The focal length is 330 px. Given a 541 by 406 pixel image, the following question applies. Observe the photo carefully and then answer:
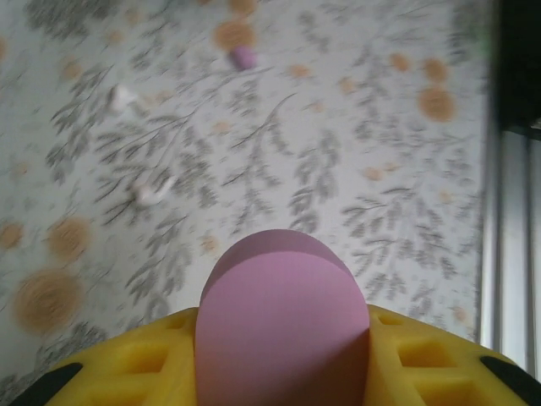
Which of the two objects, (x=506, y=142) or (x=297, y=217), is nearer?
(x=297, y=217)

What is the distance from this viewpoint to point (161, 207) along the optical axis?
24.6 cm

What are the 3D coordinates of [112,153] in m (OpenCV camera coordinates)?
(-0.124, -0.038, 0.252)

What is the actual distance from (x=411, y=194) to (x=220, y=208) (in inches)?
6.40

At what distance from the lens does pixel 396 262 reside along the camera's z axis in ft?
0.860

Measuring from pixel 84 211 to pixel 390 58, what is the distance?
1.007 ft

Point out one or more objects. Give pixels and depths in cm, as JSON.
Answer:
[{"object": "pink earbud", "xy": [243, 57], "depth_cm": 28.8}, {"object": "pale pink pebble-shaped charging case", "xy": [283, 296], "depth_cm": 7.1}]

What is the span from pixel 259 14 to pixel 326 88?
99 millimetres

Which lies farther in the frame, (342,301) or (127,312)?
(127,312)

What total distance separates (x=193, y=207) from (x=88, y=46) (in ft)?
0.554

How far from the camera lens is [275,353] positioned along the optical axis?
0.237ft

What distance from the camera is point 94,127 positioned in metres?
0.256

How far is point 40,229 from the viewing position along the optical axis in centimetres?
22.8

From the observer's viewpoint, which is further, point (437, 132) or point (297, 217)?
point (437, 132)

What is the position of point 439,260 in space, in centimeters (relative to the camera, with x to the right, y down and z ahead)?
(13.6, 4.6, 26.9)

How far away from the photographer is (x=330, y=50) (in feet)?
1.036

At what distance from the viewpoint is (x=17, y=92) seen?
0.836ft

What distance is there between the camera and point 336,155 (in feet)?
0.927
